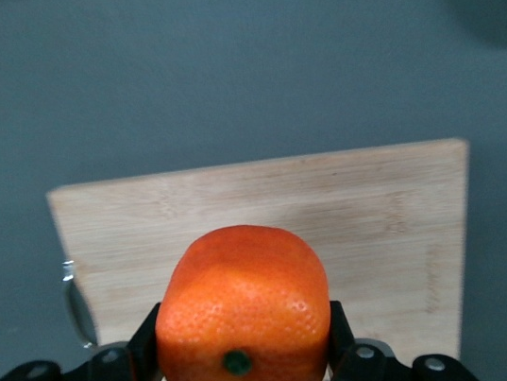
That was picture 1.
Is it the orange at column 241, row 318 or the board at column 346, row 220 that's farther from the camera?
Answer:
the board
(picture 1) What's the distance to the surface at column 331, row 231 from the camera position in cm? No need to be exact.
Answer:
about 30 centimetres
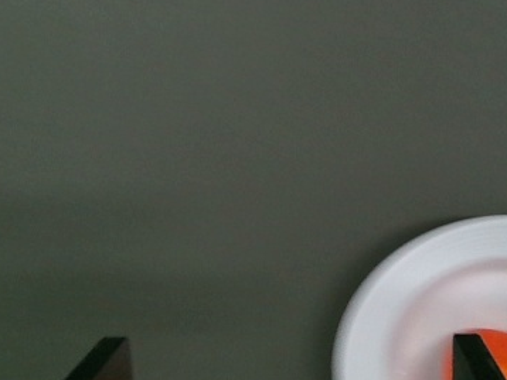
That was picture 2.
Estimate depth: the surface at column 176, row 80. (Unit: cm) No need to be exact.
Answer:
about 37 centimetres
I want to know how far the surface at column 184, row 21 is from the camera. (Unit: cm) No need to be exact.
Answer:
about 36 centimetres
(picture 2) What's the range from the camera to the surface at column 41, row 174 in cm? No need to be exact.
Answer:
about 41 centimetres
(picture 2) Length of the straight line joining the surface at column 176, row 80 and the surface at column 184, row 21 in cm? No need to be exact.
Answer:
about 4 centimetres
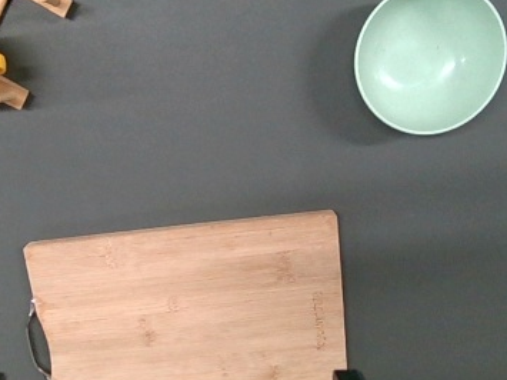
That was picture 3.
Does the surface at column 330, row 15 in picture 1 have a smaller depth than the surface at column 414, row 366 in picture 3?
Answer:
yes
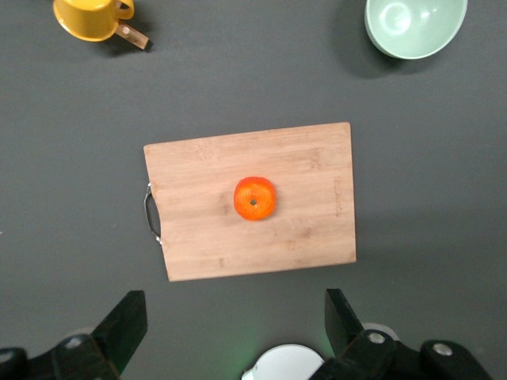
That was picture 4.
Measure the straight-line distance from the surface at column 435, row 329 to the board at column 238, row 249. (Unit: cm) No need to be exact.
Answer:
about 40 centimetres
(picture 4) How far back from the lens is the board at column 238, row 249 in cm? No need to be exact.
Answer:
about 52 centimetres
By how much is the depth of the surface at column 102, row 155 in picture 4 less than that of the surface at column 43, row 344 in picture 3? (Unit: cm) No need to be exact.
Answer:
10 centimetres
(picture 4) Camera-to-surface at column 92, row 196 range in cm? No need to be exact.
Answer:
about 52 centimetres
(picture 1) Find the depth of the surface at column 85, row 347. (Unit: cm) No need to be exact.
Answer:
about 35 centimetres
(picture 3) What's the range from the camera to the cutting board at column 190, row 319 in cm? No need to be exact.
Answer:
about 59 centimetres
